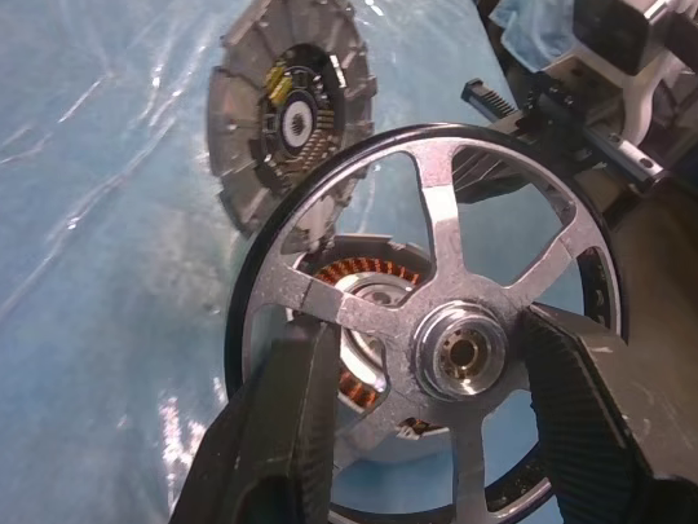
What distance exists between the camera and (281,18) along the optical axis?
156 millimetres

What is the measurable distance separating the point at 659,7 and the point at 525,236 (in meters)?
0.17

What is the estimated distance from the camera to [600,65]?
0.772 ft

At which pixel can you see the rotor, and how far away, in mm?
[459,353], 95 mm

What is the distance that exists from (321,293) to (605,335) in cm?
5.1

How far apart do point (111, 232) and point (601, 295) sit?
0.18 m

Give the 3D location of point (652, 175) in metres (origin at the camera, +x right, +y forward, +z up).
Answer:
(0.134, 0.216, 0.038)

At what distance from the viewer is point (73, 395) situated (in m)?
0.16

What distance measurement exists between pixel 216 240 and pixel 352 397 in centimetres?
11.3

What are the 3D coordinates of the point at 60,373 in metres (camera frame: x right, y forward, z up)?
(-0.092, 0.164, -0.036)

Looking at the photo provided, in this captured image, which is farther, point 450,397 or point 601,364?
point 450,397

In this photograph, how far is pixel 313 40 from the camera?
0.572 ft

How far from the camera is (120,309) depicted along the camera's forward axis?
18.9 cm

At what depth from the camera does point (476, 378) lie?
9.7cm

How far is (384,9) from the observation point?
1.828 feet

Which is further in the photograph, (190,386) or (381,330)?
(190,386)

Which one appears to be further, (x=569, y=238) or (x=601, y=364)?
(x=569, y=238)

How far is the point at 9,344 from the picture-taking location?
0.16m
